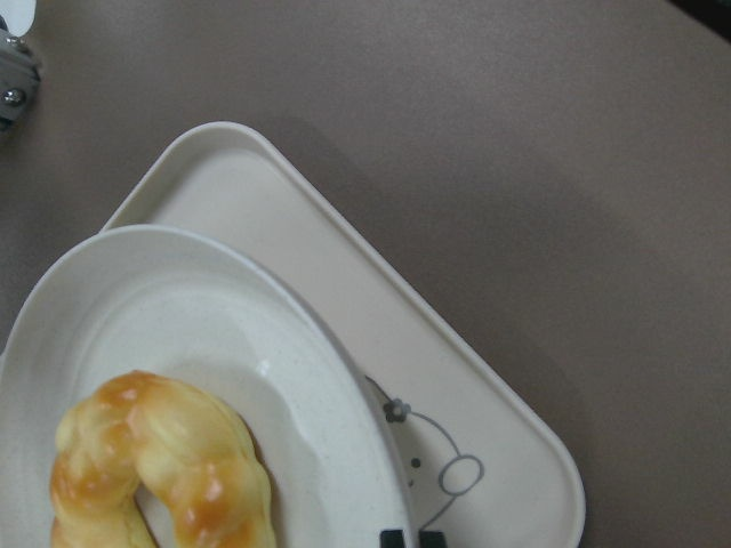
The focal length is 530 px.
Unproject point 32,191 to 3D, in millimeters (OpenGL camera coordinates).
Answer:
(-173, 42, -272)

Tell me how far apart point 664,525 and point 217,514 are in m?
0.15

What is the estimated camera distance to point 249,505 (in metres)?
0.18

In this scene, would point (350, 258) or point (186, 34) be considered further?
point (186, 34)

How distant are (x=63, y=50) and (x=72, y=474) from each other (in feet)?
0.68

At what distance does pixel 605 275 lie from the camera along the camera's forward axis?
0.615 feet

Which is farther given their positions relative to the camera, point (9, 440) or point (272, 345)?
point (9, 440)

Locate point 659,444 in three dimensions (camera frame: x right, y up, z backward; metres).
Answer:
(0.101, -0.059, -0.181)

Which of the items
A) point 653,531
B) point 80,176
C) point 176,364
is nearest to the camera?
point 653,531

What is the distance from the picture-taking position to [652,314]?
0.18 metres

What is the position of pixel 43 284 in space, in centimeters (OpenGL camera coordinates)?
(-13.3, -0.5, -21.7)

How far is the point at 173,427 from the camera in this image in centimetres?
18.0

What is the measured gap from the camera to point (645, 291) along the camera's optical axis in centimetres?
18.3

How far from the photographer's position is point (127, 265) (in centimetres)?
21.0

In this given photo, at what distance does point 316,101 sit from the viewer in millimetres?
224

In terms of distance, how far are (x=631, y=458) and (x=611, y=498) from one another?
0.02 metres

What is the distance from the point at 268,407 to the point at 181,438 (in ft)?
0.11

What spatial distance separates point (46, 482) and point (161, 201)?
13.7 centimetres

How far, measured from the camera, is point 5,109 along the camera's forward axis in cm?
26.5

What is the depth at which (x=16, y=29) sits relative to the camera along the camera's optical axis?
275mm

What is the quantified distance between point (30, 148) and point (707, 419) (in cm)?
32.6

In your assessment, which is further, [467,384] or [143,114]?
[143,114]

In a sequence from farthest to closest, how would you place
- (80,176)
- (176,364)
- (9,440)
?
(80,176), (9,440), (176,364)
